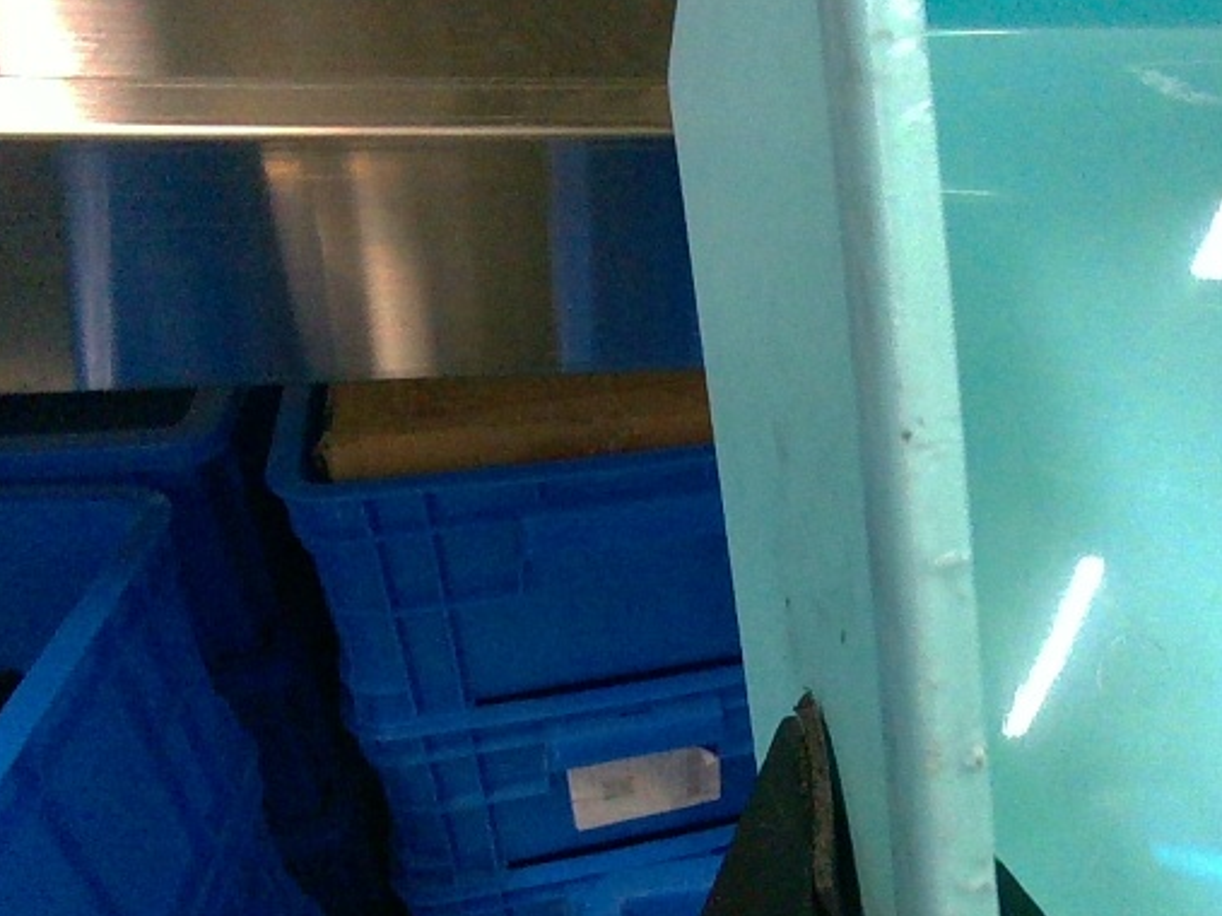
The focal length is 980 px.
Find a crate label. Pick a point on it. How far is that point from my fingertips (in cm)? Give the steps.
Where the fingertips would meet: at (831, 753), depth ≈ 10.0 cm
Crate label: at (642, 787), depth ≈ 60.6 cm
Ahead = object depth - fingertip depth = 60.6 - 10.0 = 50.6 cm
Right of the fingertips ≈ -7.3 cm
Down from the fingertips ≈ 13.5 cm
Distance = √(ahead² + right² + down²) = √(50.6² + (-7.3)² + 13.5²) = 52.9 cm
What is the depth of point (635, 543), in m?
0.48
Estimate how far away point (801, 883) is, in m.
0.07
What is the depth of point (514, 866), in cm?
62.4
